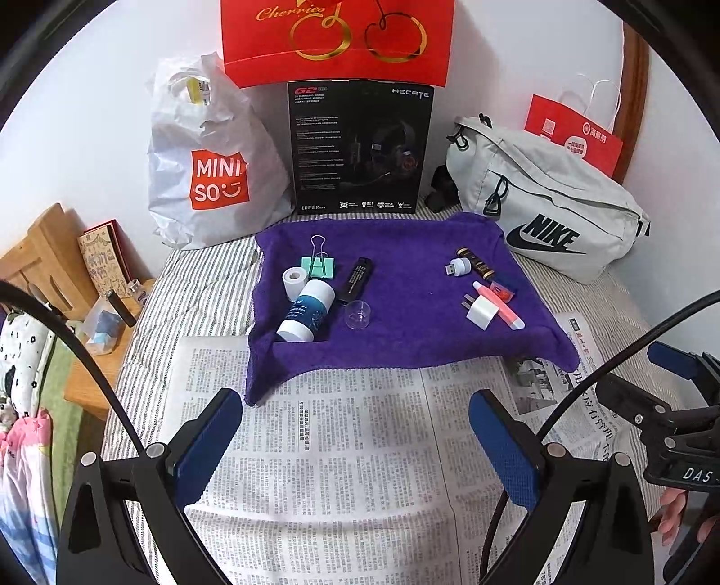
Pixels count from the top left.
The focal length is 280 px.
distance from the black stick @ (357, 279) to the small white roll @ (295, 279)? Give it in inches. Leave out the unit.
3.0
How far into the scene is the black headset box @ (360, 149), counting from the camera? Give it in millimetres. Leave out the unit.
366
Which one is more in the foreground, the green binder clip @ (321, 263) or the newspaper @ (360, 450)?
newspaper
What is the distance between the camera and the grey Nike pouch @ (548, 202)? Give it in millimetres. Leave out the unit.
323
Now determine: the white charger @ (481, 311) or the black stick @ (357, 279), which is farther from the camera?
black stick
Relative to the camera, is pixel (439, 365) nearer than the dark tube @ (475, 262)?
yes
